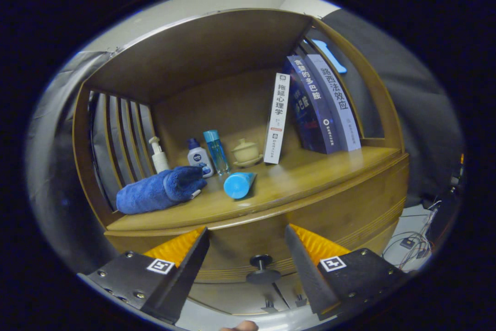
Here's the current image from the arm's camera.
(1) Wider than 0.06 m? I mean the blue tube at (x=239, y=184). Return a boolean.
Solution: false
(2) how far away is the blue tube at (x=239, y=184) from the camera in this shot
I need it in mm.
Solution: around 172 mm
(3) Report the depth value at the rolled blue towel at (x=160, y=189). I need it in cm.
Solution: around 20.0 cm
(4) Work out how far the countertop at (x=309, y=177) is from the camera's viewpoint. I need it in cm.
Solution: around 18.2 cm
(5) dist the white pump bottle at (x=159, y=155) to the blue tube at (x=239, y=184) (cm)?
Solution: around 33.7 cm
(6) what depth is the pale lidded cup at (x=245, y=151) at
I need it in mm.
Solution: around 383 mm
